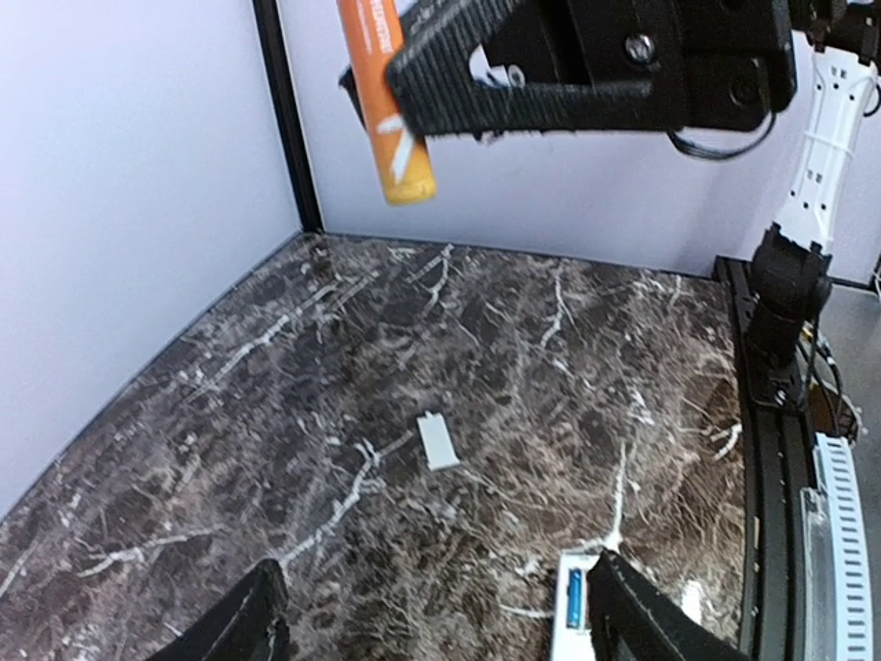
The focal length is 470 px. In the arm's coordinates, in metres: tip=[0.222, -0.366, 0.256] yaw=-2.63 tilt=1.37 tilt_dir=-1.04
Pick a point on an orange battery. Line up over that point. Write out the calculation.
Orange battery: at (372, 24)
Where the gripper would land: below the image
Gap right in the image ≈ -0.001 m
Gap up in the image ≈ 0.044 m
Image right, in the arm's axes = (cos(yaw), sin(yaw)) = (cos(-2.63), sin(-2.63)) = (-0.872, -0.490)
Image up, in the arm's axes = (-sin(yaw), cos(yaw)) = (0.490, -0.872)
Move = gap right · image right + gap up · image up = -0.001 · (-0.872, -0.490) + 0.044 · (0.490, -0.872) = (0.022, -0.038) m
Target = tip + move = (0.222, -0.366) + (0.022, -0.038) = (0.244, -0.404) m
Length of the move = √(0.022² + (-0.038)²) = 0.044 m
Lined up before the move (within 0.02 m)? 0.044 ≥ 0.02, so no
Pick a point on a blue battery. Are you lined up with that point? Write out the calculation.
Blue battery: at (573, 609)
Where the gripper would land: below the image
Gap right in the image ≈ 0.025 m
Gap up in the image ≈ -0.014 m (measured in the arm's xy plane; from this camera angle, the point appears above the landing spot)
Image right, in the arm's axes = (cos(yaw), sin(yaw)) = (cos(-2.63), sin(-2.63)) = (-0.872, -0.490)
Image up, in the arm's axes = (-sin(yaw), cos(yaw)) = (0.490, -0.872)
Move = gap right · image right + gap up · image up = 0.025 · (-0.872, -0.490) + (-0.014) · (0.490, -0.872) = (-0.029, 0.000) m
Target = tip + move = (0.222, -0.366) + (-0.029, 0.000) = (0.193, -0.366) m
Length of the move = √((-0.029)² + 0.000²) = 0.029 m
Lined up (within 0.02 m)? 0.029 ≥ 0.02, so no
